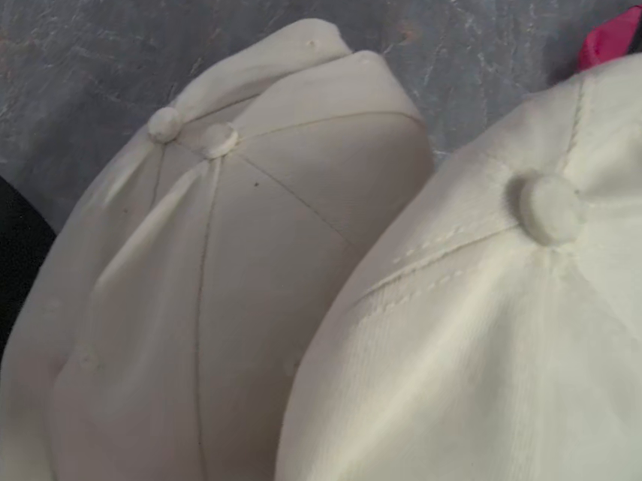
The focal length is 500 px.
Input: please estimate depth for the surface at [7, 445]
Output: Approximately 18.2 cm.
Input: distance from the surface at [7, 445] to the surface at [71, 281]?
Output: Approximately 6.7 cm.
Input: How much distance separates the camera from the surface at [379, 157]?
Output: Approximately 17.1 cm.
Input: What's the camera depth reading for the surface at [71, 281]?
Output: Approximately 17.6 cm.
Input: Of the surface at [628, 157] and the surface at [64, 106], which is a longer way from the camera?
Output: The surface at [64, 106].
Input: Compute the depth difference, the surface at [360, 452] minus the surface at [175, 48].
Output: Approximately -21.6 cm.
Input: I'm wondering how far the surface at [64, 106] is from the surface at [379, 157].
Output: Approximately 19.6 cm.
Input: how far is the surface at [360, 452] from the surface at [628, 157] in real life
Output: Approximately 8.1 cm.
